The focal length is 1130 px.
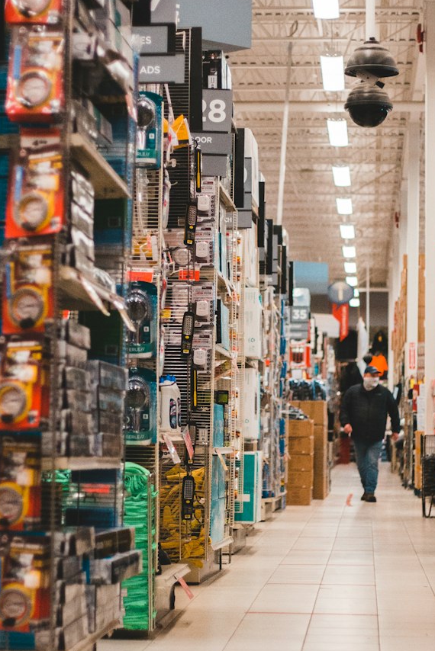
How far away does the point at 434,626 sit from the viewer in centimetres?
564

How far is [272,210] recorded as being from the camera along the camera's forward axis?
3582 centimetres

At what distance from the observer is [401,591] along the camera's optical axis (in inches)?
271

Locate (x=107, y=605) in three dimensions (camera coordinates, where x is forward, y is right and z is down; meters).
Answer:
(4.28, -0.42, 1.07)

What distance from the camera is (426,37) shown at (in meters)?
15.7

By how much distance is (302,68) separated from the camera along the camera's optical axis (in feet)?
70.1

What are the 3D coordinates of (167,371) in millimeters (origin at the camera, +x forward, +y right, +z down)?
(6897, -305, 282)

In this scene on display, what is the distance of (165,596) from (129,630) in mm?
522

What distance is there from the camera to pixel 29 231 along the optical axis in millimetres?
3726

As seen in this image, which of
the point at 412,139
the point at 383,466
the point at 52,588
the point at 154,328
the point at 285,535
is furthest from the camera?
the point at 383,466

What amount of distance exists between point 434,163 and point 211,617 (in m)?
10.7

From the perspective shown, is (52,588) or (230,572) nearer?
(52,588)

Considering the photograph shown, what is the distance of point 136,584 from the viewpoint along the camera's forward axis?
205 inches

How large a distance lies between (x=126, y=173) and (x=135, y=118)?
0.27 meters

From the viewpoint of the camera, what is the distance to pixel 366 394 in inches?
582

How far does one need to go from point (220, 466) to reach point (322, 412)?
7786 millimetres

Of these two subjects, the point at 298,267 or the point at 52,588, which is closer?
the point at 52,588

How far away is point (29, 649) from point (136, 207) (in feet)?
8.60

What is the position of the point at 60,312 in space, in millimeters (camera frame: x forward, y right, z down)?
(4031, -557, -44)

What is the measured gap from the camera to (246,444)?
10.2 metres

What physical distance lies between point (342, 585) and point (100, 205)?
3.60 m

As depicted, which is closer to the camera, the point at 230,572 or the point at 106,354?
the point at 106,354

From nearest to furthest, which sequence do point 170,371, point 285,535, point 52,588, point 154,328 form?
1. point 52,588
2. point 154,328
3. point 170,371
4. point 285,535
